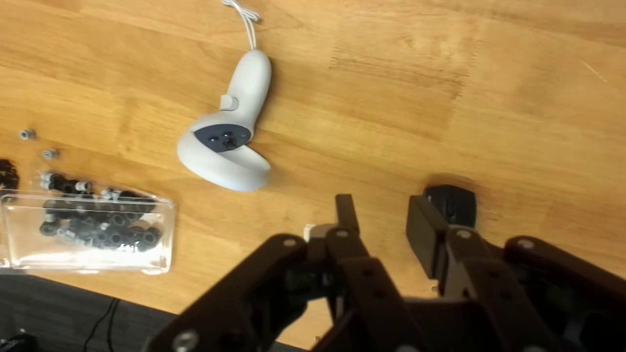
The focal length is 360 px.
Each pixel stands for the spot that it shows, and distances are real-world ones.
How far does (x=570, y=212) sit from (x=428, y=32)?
0.243m

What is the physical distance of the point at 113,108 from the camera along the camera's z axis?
16.36 inches

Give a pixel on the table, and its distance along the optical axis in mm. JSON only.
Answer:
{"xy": [538, 98], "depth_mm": 347}

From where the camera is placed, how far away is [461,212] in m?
0.375

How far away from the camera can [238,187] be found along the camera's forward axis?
1.096ft

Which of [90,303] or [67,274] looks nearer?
[67,274]

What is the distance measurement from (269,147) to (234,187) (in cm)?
8.6

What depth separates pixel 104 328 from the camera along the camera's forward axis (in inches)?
70.60

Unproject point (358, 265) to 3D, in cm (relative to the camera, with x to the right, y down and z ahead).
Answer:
(1.2, 2.5, 10.0)

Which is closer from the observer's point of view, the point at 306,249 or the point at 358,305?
the point at 358,305

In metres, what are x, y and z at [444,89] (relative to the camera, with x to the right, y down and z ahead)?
(0.129, -0.088, 0.357)

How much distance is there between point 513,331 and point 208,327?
6.6 centimetres

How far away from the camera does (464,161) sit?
0.379m

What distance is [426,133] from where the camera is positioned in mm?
375

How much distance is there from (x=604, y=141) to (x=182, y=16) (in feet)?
1.441

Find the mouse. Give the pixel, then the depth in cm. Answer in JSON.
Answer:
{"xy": [455, 203], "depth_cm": 37.5}

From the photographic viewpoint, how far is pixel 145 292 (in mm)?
506

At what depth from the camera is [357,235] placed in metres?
0.128

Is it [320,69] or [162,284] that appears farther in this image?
[162,284]
